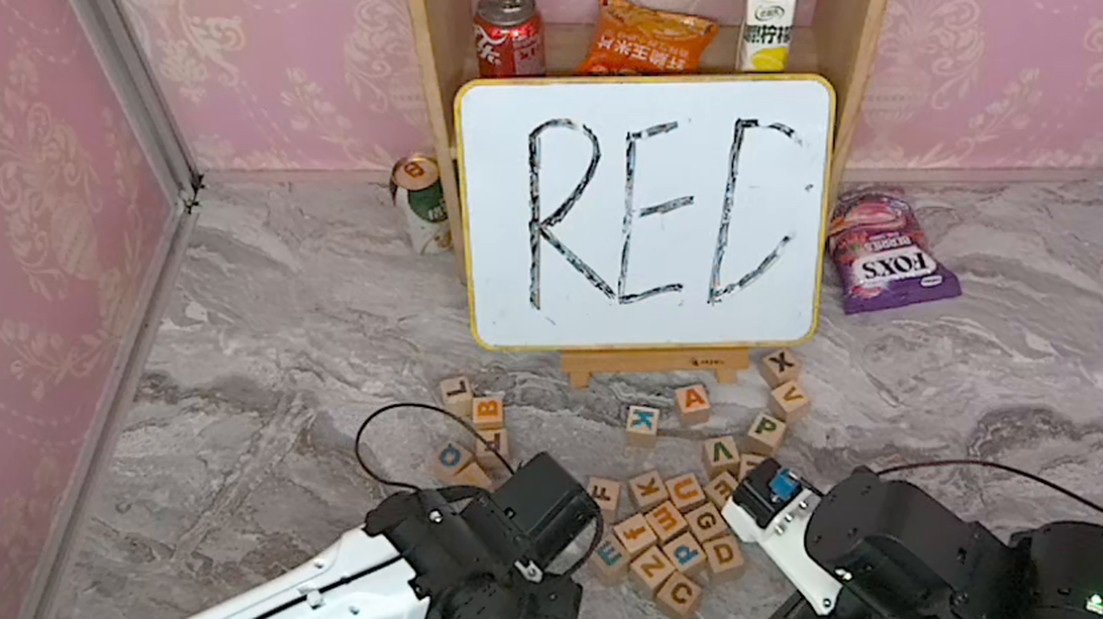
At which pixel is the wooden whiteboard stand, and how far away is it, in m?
(728, 364), 1.009 m
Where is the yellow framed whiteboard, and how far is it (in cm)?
(695, 230), 95.5 cm
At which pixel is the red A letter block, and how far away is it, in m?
(689, 403), 0.994 m
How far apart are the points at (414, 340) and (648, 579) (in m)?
0.372
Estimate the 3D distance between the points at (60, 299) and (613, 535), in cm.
61.1
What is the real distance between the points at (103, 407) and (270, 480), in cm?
25.3
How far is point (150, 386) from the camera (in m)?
1.046
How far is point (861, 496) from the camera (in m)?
0.533
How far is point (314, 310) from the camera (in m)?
1.101
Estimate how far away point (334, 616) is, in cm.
52.0
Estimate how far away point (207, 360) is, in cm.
106.8
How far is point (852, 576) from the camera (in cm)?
51.9
